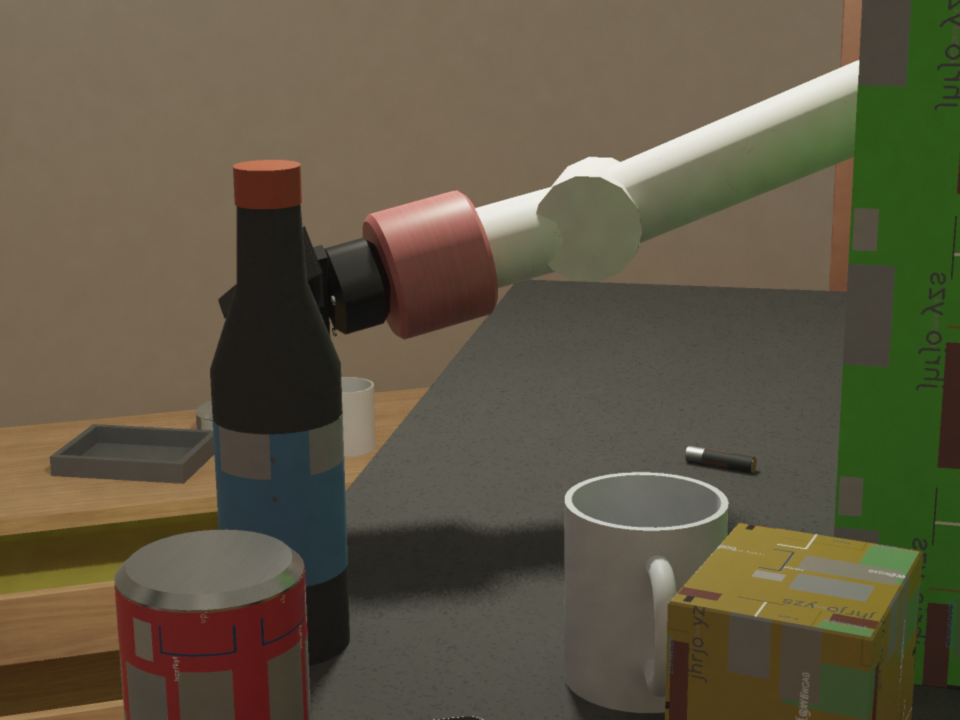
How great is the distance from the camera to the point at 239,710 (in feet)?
1.835

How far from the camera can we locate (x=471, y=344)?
51.69 inches

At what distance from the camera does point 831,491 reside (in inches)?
38.76

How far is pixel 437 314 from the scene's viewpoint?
2.889 ft

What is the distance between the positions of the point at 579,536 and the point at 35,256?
2.889m

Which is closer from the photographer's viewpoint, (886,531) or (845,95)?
(886,531)

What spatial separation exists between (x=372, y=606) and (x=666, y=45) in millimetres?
3029

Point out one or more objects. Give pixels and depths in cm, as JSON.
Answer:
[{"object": "mug", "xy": [631, 579], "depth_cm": 70.5}]

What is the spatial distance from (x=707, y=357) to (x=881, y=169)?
0.589m

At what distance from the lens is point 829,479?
100.5 cm

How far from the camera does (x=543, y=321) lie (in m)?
1.381

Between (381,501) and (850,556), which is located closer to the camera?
(850,556)

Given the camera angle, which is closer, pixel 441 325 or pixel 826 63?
pixel 441 325

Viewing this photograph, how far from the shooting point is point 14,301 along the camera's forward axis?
3.434 metres

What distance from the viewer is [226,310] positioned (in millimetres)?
860

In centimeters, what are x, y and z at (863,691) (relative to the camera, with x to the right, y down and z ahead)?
(11.6, 10.1, 49.8)

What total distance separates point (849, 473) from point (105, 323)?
2.940m

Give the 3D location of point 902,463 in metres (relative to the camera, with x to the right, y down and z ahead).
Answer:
(0.184, 0.045, 0.717)
